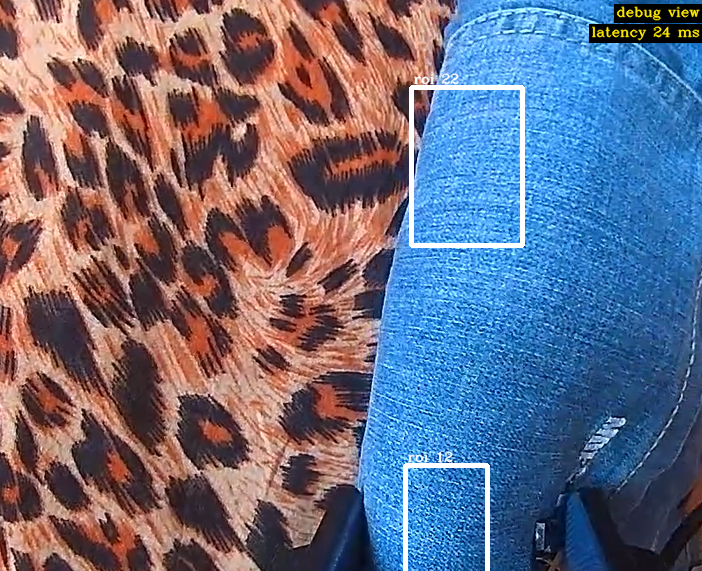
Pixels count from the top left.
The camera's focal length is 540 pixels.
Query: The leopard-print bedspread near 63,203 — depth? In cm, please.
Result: The camera is 11.5 cm from the leopard-print bedspread near 63,203.
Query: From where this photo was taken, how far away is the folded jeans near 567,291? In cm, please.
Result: I'd say 8.9 cm.
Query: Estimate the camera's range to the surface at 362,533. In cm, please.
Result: That's 9.7 cm.
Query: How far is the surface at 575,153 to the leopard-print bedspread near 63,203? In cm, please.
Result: My estimate is 11.1 cm.
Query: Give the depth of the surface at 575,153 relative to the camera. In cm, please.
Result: The surface at 575,153 sits about 9.1 cm away.
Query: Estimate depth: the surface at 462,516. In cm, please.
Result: That's 8.9 cm.
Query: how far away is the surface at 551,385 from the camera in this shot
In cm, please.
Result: Maybe 8.9 cm.
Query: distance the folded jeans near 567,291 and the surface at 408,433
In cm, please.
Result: Around 3.8 cm, point to point.
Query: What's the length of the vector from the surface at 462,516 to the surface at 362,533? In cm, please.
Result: Around 2.1 cm.
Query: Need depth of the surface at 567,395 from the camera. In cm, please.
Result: Roughly 9.0 cm.
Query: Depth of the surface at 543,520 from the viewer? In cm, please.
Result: Approximately 9.3 cm.
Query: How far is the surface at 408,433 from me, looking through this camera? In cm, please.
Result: The depth is 9.4 cm.
